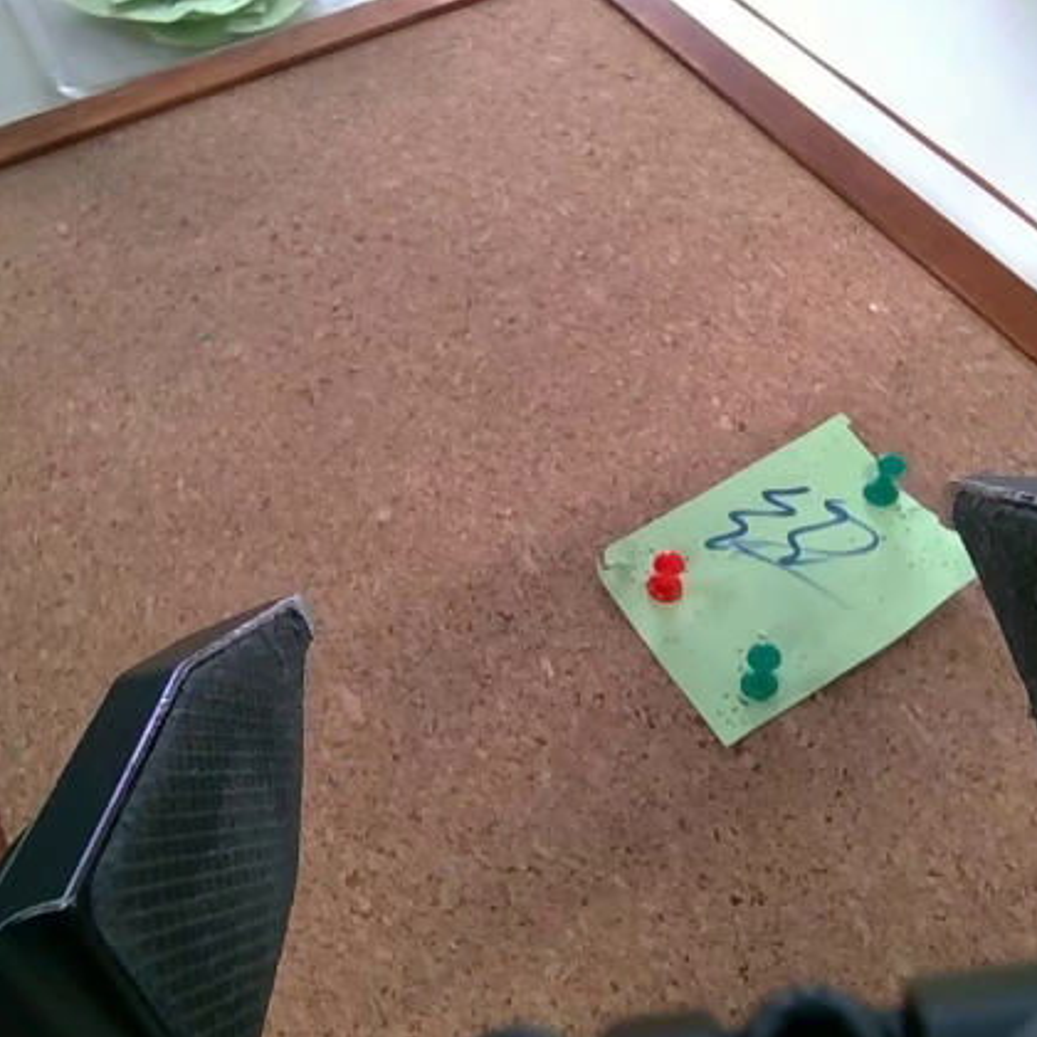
**Question:** Going by the photo, to move the red pushpin at (x=662, y=586) to where the green note is, would you go right or left?
**Answer:** Right.

**Question:** Toward the green pushpin at (x=882, y=492), how far does the green note at (x=823, y=574) need to go in each camera direction: left/right, up/down, forward/back? (in millimeters)
**Answer:** Right by 16 mm, up by 18 mm, forward by 9 mm.

**Question:** With fingers that open to 30 mm, is the green note too wide for the gripper to close around it? Reply YES or NO.
**Answer:** YES.

